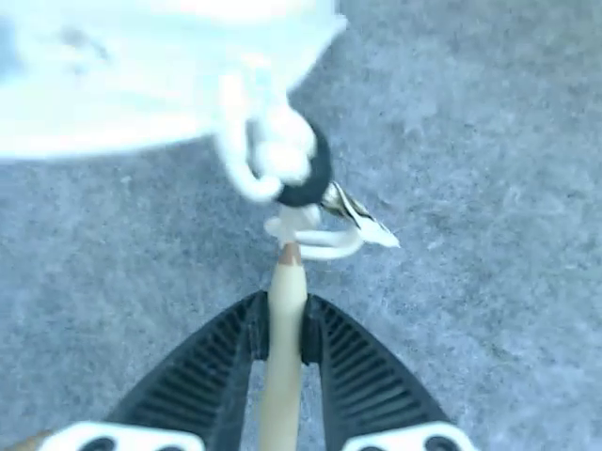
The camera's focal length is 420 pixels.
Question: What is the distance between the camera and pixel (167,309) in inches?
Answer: 8.8 in

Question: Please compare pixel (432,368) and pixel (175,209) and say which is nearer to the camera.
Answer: Pixel (432,368)

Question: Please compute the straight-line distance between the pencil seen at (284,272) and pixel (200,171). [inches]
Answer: 5.0 in

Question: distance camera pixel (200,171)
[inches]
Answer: 9.3 in

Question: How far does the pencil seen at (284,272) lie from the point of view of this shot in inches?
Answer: 5.0 in

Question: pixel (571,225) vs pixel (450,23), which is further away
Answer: Pixel (450,23)

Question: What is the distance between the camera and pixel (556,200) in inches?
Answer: 7.9 in

